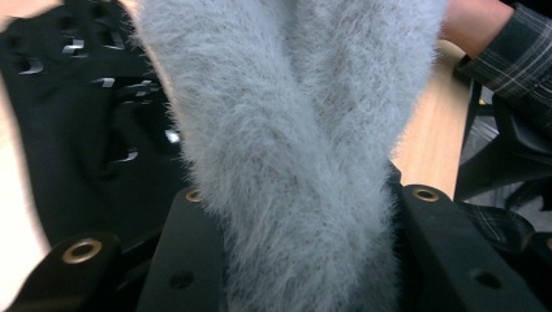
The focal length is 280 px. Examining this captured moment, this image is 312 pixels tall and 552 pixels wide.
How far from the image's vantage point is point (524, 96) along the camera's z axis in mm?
281

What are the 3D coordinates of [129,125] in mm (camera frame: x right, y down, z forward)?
(-102, -21, 195)

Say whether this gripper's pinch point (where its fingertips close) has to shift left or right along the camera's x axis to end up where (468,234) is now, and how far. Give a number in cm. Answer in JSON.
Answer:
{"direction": "right", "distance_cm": 3.2}

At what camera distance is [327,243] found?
64 mm

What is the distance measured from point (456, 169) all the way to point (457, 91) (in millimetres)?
102

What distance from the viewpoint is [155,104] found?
0.208 m

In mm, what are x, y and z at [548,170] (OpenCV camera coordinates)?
(335, 18, 346)

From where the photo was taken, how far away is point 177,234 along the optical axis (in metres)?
0.063

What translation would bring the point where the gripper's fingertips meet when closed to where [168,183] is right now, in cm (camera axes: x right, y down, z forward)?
(-8.2, 1.7, 7.8)

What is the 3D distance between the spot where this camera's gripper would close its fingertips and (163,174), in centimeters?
11.7

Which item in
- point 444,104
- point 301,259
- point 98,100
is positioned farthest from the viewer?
point 444,104

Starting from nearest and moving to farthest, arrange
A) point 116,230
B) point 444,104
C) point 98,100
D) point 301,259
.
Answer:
1. point 301,259
2. point 116,230
3. point 98,100
4. point 444,104

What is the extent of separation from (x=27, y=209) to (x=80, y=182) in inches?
1.43

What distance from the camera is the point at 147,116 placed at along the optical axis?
0.660ft

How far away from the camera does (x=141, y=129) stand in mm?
195

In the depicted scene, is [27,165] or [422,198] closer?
[422,198]

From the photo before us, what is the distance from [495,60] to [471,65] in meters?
0.019

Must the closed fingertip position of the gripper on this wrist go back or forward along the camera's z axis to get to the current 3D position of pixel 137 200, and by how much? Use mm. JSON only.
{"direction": "forward", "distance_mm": 70}

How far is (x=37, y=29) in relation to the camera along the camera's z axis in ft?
0.706

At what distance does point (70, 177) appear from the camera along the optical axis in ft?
0.587

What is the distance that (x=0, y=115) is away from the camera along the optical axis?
19.1cm

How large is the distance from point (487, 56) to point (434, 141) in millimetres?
97

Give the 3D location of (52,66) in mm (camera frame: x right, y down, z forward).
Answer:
(-164, -66, 206)

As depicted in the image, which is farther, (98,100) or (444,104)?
(444,104)

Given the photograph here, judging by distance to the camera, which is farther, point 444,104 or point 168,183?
point 444,104

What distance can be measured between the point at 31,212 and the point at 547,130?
45.5cm
